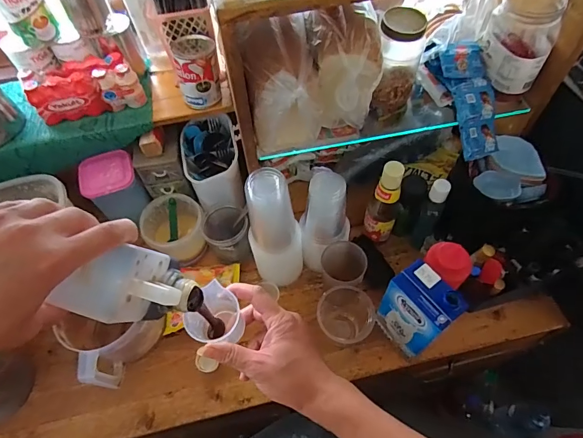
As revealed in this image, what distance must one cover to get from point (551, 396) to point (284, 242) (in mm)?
1085

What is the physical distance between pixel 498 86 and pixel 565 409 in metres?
1.059

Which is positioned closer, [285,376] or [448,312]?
[285,376]

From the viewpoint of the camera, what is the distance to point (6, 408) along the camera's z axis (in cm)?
62.2

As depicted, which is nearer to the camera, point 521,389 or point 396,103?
point 396,103

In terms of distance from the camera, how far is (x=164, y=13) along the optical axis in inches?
24.75

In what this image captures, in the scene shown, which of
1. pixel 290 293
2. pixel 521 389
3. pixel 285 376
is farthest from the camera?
pixel 521 389

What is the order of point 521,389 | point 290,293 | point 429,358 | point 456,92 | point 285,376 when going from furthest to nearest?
1. point 521,389
2. point 290,293
3. point 429,358
4. point 456,92
5. point 285,376

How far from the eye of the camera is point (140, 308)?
0.312m

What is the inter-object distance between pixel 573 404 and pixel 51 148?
1487 millimetres

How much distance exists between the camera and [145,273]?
310 mm

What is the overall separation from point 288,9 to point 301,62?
0.091 metres

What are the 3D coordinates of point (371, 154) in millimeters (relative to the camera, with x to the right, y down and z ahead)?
(158, -128, 754)

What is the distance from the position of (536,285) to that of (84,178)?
35.15 inches

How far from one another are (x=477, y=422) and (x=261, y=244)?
1.112 meters

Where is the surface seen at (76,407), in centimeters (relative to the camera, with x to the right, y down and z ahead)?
(-36.7, 32.0, 64.7)

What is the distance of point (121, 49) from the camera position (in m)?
0.709

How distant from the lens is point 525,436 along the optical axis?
115.7cm

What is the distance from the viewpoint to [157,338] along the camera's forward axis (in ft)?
2.207

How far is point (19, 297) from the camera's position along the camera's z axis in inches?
9.04

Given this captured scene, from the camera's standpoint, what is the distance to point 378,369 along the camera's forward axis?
0.657 metres

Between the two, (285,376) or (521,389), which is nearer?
(285,376)

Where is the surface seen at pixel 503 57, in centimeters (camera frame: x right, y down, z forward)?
(32.2, -24.5, 57.7)
